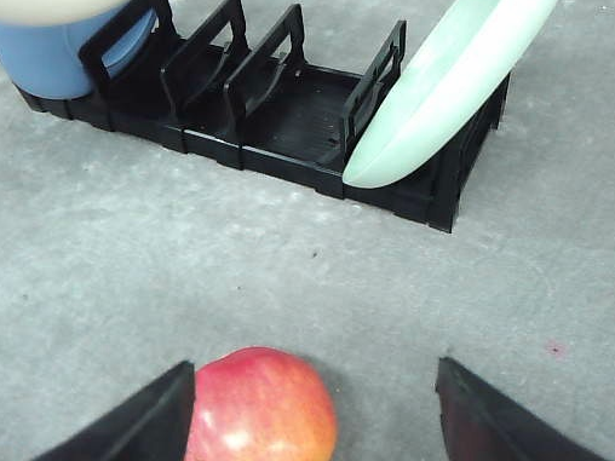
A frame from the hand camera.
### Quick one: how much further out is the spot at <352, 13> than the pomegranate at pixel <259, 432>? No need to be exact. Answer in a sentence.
Relative to the camera, the spot at <352, 13> is deeper than the pomegranate at pixel <259, 432> by 30 centimeters.

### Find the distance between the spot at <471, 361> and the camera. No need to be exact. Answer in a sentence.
In camera coordinates, the spot at <471, 361> has a depth of 32 centimeters.

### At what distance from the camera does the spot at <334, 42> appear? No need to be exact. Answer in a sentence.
Measured from the camera, the spot at <334, 42> is 52 centimeters away.

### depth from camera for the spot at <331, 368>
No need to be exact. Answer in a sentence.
Measured from the camera, the spot at <331, 368> is 32 centimeters away.

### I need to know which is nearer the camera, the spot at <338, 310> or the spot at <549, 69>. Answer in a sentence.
The spot at <338, 310> and the spot at <549, 69> differ in depth, and the closer of them is the spot at <338, 310>.

